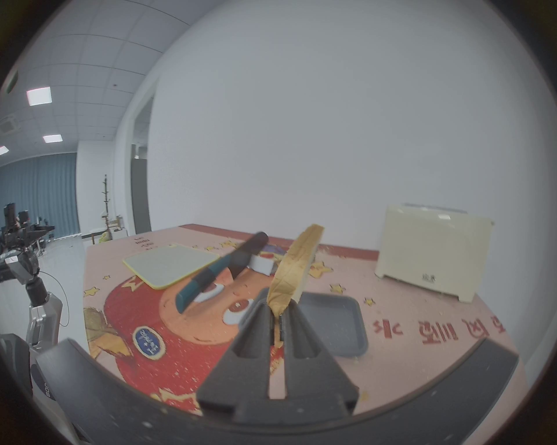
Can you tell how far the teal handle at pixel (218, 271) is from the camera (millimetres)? About 235 mm.
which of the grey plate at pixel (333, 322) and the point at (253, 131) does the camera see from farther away The point at (253, 131).
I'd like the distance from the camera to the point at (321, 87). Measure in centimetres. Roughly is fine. About 42 cm.
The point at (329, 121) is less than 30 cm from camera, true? No.
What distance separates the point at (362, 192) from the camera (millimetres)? About 439 mm.
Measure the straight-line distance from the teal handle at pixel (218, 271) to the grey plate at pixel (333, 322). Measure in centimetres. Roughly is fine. About 19 cm.
